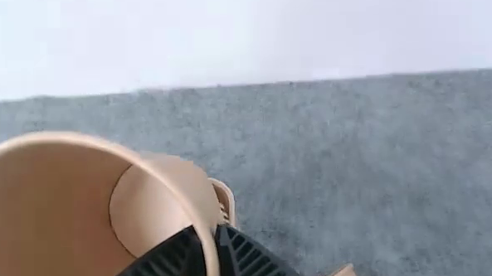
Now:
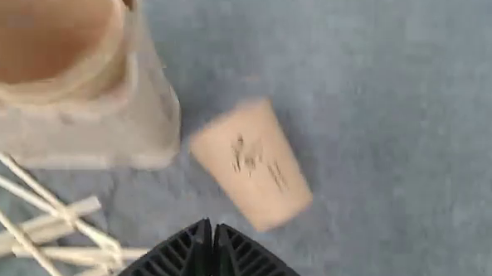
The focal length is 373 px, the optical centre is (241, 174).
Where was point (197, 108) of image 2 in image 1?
hidden
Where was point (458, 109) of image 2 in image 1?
out of view
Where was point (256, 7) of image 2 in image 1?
[318, 155]
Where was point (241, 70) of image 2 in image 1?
[311, 216]
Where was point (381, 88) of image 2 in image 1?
[461, 226]
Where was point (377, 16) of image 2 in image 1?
[441, 153]
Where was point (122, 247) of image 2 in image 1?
out of view
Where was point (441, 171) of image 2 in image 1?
out of view
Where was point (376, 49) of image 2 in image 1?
[447, 186]
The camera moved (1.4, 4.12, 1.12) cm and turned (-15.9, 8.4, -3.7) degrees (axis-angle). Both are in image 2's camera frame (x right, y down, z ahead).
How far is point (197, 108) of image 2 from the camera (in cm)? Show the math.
In image 1: hidden, so can't triangulate
Depth: about 34.6 cm
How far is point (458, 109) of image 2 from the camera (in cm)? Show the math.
In image 1: out of view, so can't triangulate
Depth: about 34.8 cm
